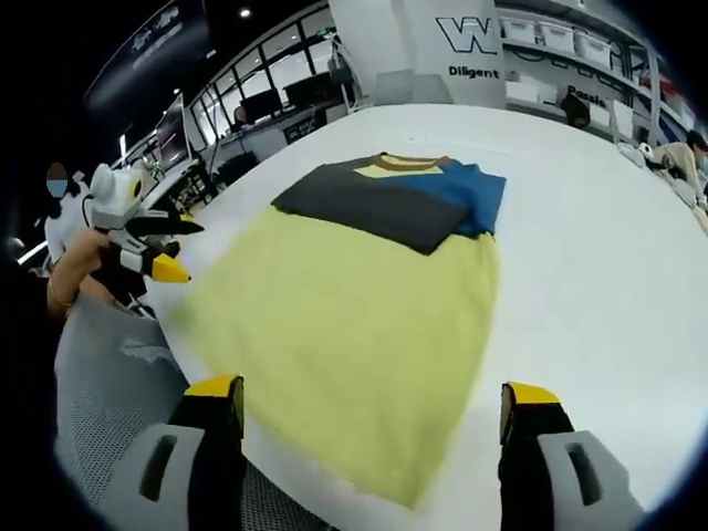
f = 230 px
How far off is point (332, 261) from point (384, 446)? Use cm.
18.1 cm

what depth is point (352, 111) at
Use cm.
200.8 cm

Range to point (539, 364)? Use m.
0.127 m

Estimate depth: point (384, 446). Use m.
0.121 m

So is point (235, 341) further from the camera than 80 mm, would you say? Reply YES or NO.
YES

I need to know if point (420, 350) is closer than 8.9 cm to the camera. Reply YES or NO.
NO

